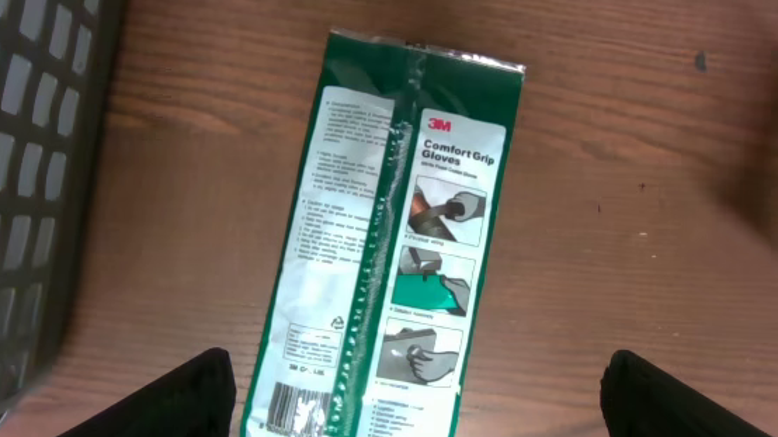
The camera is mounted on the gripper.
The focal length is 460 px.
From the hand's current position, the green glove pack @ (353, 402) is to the left.
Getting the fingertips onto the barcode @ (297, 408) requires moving 72 mm left, 157 mm down and 127 mm forward.
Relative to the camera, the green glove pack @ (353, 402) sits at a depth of 282 mm.
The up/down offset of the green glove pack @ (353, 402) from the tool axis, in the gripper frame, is 157 mm down.
